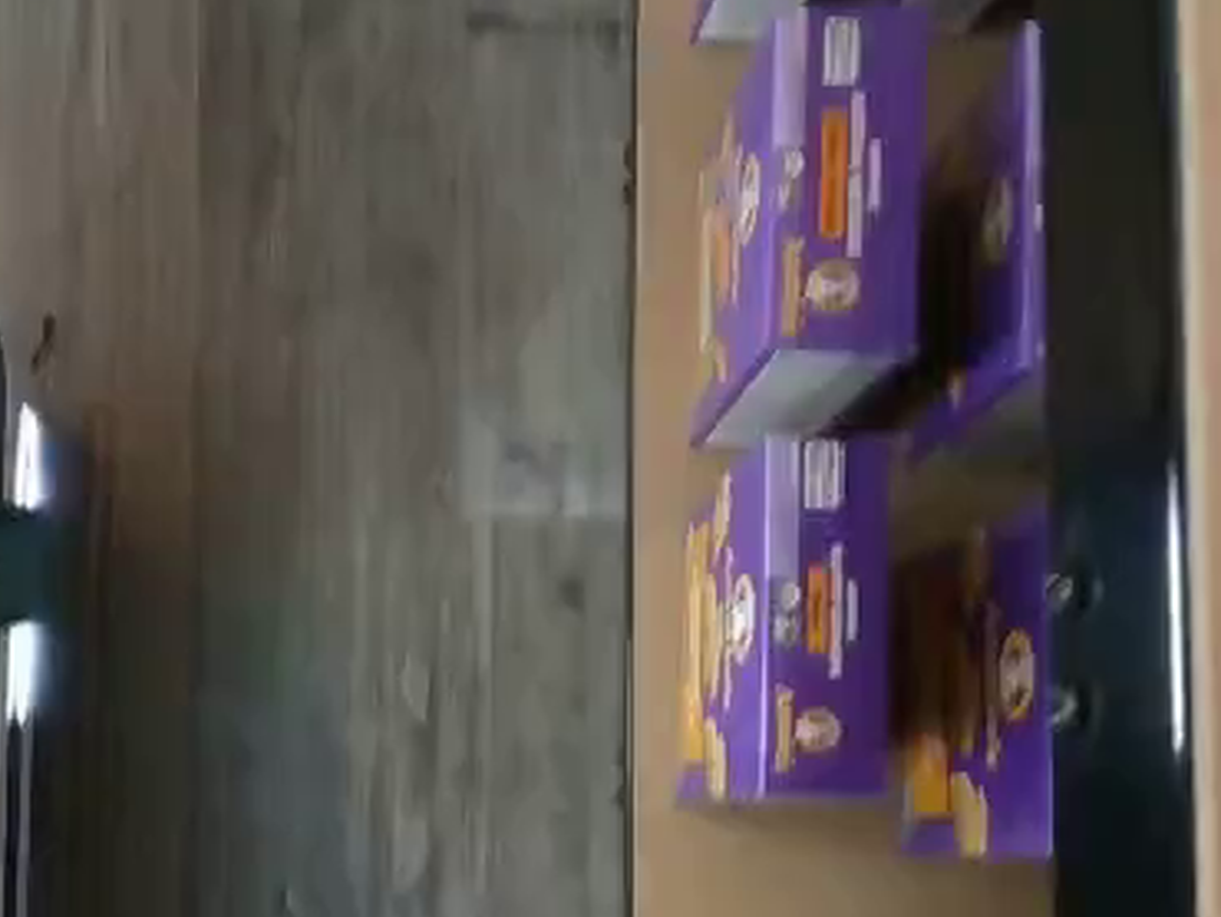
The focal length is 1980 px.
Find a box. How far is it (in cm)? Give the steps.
Pixel: (790, 545)
Endpoints: (783, 440), (783, 796)
Size in pixels = 796 − 440 = 356 px
Actual size ≈ 13.4 cm
Distance from the camera = focal length × actual size ÷ size in pixels = 1980 × 13.4 ÷ 356 = 74.5 cm
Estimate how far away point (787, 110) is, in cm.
76.9
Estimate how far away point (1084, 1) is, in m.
0.356
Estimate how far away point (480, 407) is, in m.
1.028
